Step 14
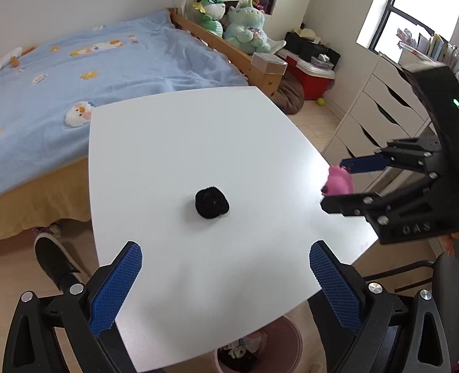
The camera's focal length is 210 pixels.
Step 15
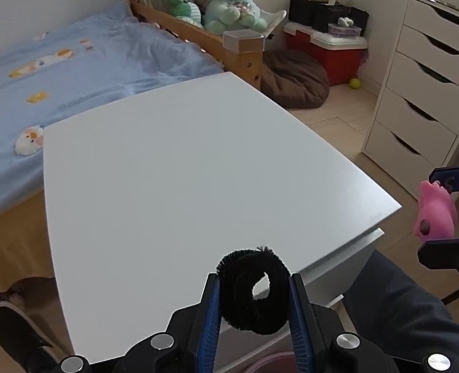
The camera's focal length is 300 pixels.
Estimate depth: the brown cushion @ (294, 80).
~1436 millimetres.
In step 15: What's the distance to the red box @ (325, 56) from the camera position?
~1453 millimetres.
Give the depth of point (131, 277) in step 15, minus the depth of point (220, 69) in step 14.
-254 millimetres.
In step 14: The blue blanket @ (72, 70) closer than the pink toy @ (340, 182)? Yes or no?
No.
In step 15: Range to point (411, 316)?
~341 millimetres.
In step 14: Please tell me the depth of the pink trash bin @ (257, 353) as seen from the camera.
~472 millimetres.
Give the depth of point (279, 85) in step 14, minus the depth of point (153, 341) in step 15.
1235 millimetres.
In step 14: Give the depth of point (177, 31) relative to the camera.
~779 millimetres.
